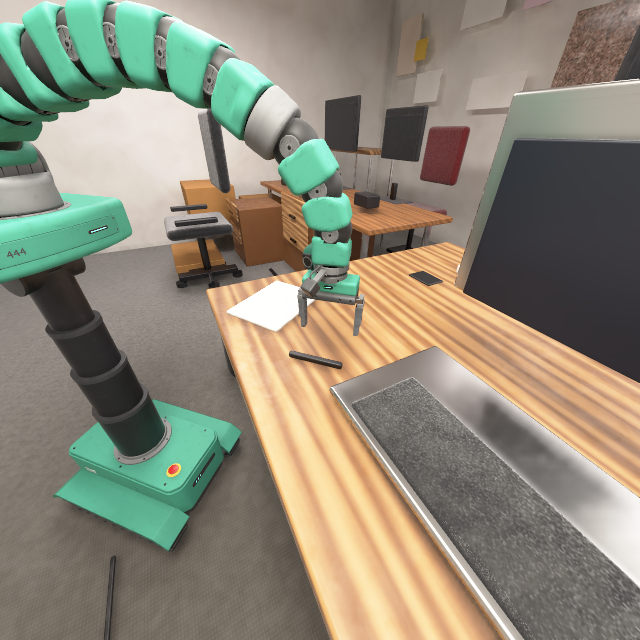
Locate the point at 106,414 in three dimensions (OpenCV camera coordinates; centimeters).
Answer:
(-67.9, 30.1, 87.7)

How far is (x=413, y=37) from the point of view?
3233 millimetres

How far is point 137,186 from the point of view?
3178 mm

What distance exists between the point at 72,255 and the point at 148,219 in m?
3.375

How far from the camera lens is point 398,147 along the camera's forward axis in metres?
2.248

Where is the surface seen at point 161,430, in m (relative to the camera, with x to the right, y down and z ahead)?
(-0.605, 0.421, 1.052)

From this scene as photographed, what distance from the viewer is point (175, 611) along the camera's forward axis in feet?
2.807

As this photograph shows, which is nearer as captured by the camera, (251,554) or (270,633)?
(270,633)

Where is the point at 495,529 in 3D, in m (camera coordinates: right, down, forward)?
(0.240, 0.287, 0.378)

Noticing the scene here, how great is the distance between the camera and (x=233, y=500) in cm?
111.5

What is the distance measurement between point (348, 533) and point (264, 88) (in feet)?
2.116

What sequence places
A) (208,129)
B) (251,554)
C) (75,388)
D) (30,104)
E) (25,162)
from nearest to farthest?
1. (30,104)
2. (25,162)
3. (251,554)
4. (75,388)
5. (208,129)

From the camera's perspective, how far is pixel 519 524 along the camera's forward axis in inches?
15.08

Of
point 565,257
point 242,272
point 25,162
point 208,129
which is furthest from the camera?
point 242,272

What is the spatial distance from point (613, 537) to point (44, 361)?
2.579 metres

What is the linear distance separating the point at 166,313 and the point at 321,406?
6.901 ft

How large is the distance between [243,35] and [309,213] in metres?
3.881

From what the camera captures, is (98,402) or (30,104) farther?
(98,402)

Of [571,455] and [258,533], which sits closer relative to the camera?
[571,455]

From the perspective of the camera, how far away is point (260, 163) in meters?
3.641

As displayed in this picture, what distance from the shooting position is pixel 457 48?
292.4 cm

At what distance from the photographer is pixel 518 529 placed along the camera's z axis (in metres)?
0.378

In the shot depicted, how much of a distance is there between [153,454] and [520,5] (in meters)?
4.212
